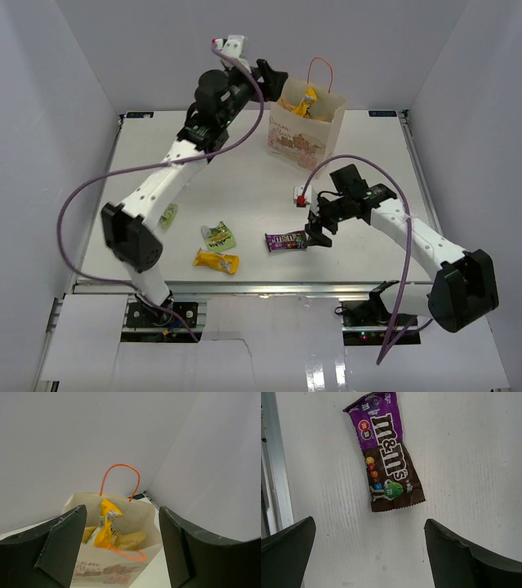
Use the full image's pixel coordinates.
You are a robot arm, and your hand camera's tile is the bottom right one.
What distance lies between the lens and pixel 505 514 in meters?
0.252

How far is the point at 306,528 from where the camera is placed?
4.98 inches

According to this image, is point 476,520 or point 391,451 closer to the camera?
point 391,451

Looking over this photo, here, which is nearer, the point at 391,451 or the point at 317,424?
the point at 391,451

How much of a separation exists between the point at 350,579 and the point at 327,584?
0.031 metres

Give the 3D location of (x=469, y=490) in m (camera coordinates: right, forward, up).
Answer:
(0.089, 0.251, 0.000)

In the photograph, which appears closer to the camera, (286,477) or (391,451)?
(391,451)

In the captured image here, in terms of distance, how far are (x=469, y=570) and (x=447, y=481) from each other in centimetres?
18.0

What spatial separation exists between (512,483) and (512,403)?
8.9cm

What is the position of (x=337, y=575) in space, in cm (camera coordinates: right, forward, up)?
(-6.8, 25.8, -10.7)

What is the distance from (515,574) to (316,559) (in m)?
0.248

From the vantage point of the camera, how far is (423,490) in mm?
251

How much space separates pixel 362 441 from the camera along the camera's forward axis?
22.7 centimetres

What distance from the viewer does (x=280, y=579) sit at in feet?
0.306

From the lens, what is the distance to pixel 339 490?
0.252 m

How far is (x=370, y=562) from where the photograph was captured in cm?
25.7

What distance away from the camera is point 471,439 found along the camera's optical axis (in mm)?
248
